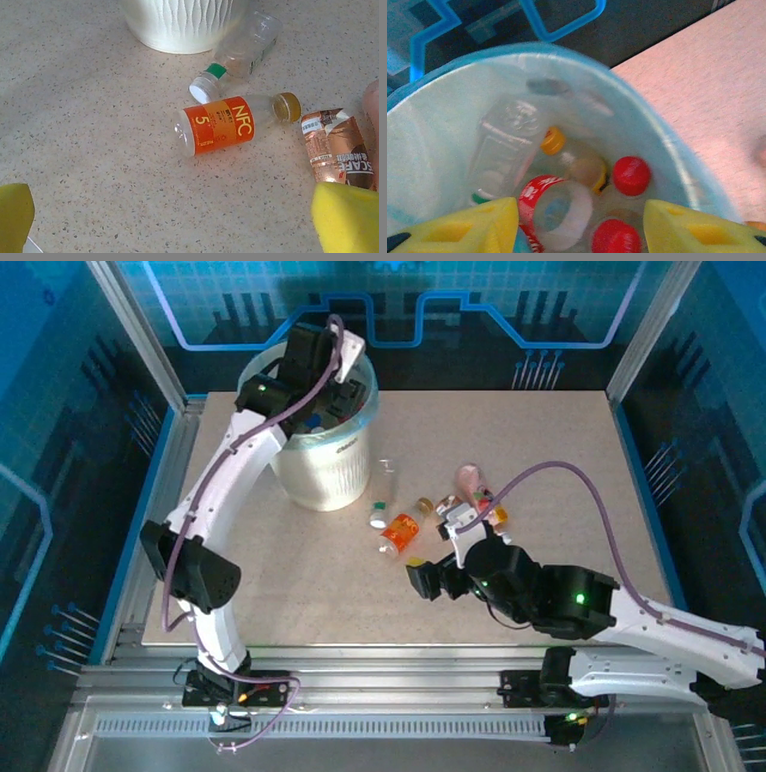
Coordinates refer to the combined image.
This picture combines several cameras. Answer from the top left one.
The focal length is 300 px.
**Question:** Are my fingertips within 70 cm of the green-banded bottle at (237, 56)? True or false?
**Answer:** True.

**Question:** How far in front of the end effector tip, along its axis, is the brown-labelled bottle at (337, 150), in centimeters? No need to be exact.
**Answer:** ~19 cm.

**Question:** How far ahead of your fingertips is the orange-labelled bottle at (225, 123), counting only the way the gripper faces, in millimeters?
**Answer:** ~219 mm.

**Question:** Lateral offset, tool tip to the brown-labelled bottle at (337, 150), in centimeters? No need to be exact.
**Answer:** Right by 18 cm.

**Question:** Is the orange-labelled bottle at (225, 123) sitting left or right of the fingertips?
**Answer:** Right.

